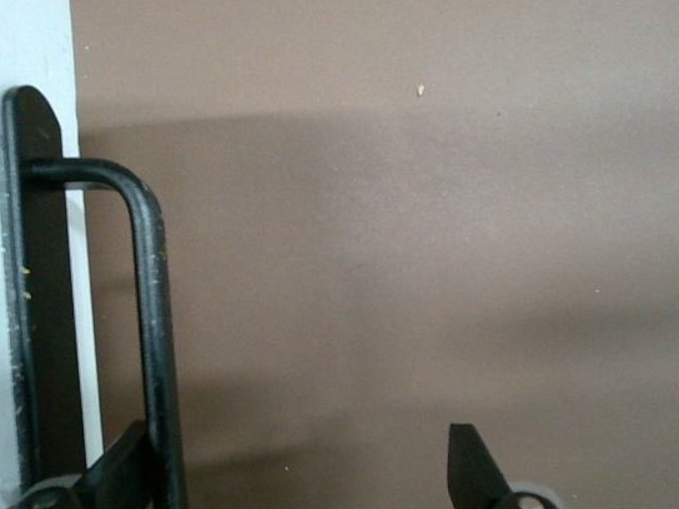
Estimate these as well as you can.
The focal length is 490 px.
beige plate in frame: No
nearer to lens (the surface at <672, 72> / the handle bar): The handle bar
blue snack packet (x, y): No blue snack packet in view
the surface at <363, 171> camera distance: 291 mm
